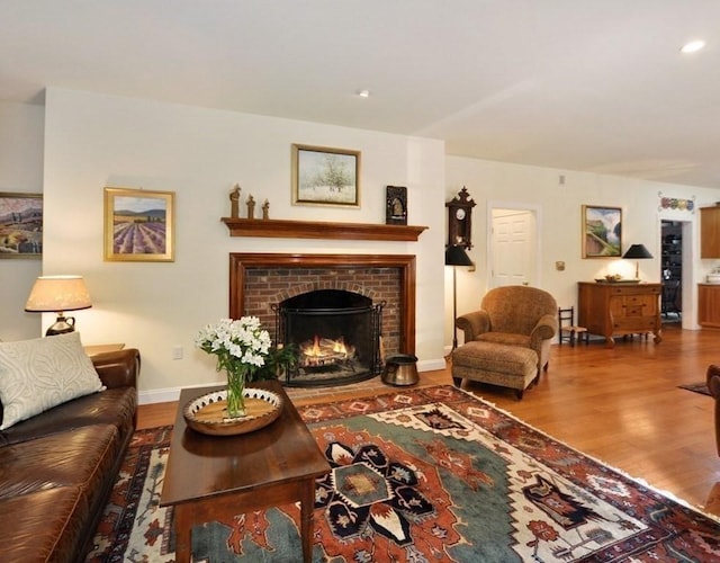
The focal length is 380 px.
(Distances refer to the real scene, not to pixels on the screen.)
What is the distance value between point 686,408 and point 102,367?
4369 mm

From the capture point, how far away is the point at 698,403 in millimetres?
3242

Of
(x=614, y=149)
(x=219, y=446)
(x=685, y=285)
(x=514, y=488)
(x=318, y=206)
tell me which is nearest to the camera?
(x=219, y=446)

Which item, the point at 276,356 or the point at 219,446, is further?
the point at 276,356

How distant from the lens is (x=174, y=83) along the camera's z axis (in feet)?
9.64

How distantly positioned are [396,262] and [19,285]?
339 cm

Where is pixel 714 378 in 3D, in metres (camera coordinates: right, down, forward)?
(1.98, 0.54, 2.14)

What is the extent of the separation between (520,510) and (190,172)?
3.41m

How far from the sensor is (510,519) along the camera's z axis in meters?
1.75

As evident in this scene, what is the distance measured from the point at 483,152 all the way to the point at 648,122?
5.40 ft

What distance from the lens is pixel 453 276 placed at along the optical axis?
195 inches

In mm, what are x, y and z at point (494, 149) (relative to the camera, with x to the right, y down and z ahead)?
(1619, -1592, 4617)

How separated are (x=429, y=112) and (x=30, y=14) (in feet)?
9.19

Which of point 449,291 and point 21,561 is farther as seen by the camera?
point 449,291

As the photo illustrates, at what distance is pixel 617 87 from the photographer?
2986mm

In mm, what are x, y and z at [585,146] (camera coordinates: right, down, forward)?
(2654, -1582, 4512)

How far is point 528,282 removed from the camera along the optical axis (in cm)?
549

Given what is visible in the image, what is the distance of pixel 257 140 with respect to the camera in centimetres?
357

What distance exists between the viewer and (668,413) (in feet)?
9.96

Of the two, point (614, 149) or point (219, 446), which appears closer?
point (219, 446)

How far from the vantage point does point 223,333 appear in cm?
166

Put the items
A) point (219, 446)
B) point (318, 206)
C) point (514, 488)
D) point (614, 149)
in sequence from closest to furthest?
1. point (219, 446)
2. point (514, 488)
3. point (318, 206)
4. point (614, 149)

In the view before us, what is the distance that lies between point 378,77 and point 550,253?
397cm
